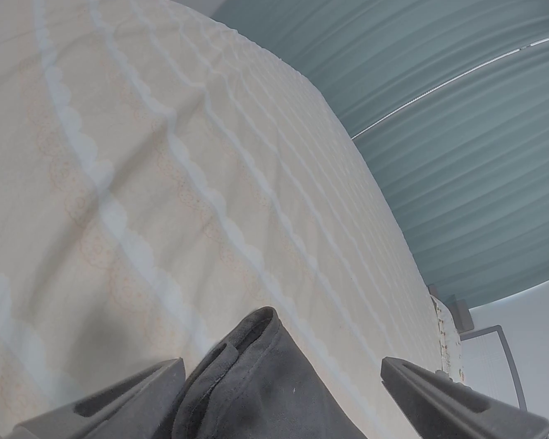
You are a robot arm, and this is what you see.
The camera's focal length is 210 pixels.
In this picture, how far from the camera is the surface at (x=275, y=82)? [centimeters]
50.5 centimeters

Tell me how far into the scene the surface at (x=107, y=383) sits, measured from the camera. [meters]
0.066 meters

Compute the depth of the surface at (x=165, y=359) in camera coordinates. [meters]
0.092 meters

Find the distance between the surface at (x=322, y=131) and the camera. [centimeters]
61.6 centimeters

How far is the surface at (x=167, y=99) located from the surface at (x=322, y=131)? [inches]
20.2 inches

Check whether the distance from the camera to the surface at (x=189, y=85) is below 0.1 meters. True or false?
false

